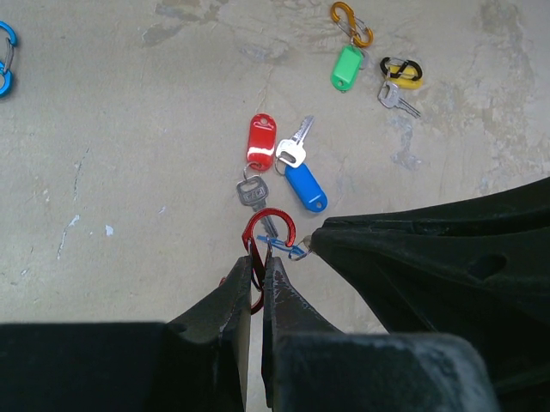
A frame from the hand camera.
Question: Who's farther from the camera here, the orange S-clip at (354,23) or the red-tagged key at (262,136)? Tell me briefly.
Answer: The orange S-clip is farther.

Question: Estimate the camera's range to the blue tag at (301,178). Tell me briefly.
Answer: Looks like 11.0in.

Question: how long is the blue tag at (301,178) actually, not in the image
Tell me briefly.
Answer: My estimate is 1.7in.

Question: How wide does the hand have to open to take the red-tagged key at (262,136)? Tell me briefly.
Answer: 0.8in, roughly.

Question: What is the direct line distance between the red-tagged key at (262,136) and the orange S-clip at (354,23)? Tell me briefly.
Answer: Roughly 6.1in in a straight line.

Question: What's the depth of the silver key at (390,98) in this frame? Tell me briefly.
Answer: The silver key at (390,98) sits about 13.0in away.

